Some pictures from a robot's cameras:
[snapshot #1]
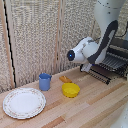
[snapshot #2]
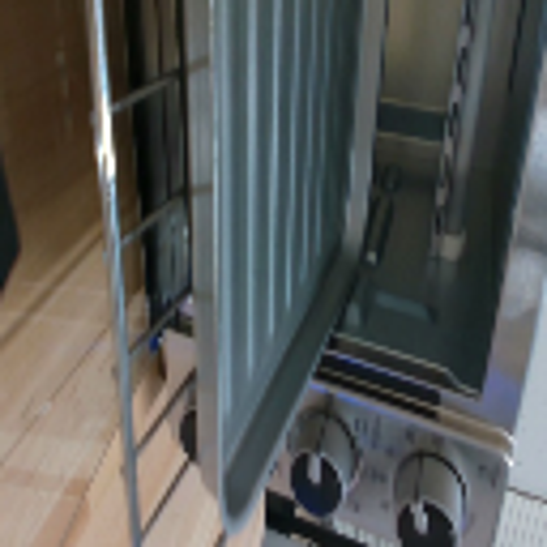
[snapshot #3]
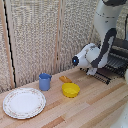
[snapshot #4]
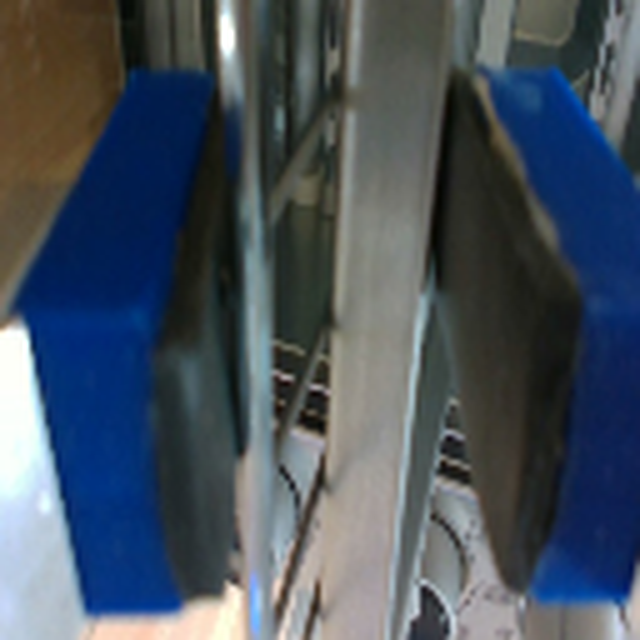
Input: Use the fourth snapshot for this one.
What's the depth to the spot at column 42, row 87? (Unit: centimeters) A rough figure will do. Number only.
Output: 16
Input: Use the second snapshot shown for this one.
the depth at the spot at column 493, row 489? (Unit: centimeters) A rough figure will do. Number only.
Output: 27
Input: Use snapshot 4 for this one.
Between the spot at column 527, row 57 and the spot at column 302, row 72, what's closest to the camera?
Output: spot at column 302, row 72
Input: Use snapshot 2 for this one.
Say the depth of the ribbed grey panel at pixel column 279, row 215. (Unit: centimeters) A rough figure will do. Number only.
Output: 22
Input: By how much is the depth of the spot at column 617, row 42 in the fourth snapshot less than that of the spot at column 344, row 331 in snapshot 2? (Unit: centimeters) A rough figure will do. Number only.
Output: 4
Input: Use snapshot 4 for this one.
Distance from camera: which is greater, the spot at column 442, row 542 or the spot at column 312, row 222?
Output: spot at column 312, row 222
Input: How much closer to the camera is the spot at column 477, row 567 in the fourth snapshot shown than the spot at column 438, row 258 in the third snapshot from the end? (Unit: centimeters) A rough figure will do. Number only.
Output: 12
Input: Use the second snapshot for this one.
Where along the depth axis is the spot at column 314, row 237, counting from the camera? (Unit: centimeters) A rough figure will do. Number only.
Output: 27
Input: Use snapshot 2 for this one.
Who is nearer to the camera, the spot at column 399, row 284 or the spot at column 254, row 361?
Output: spot at column 254, row 361
